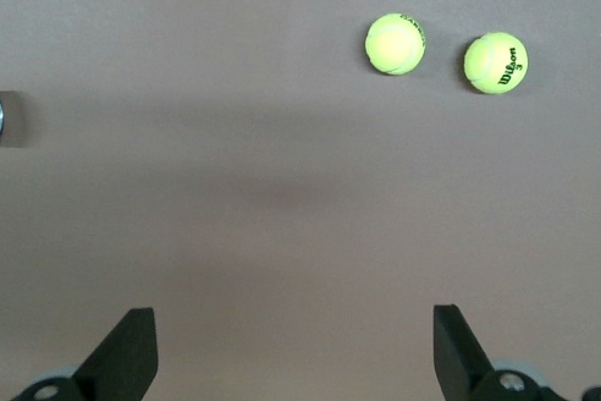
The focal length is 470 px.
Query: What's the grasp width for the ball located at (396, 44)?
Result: The ball located at (396, 44): about 0.064 m.
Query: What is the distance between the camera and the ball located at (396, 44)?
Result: Close to 0.513 m.
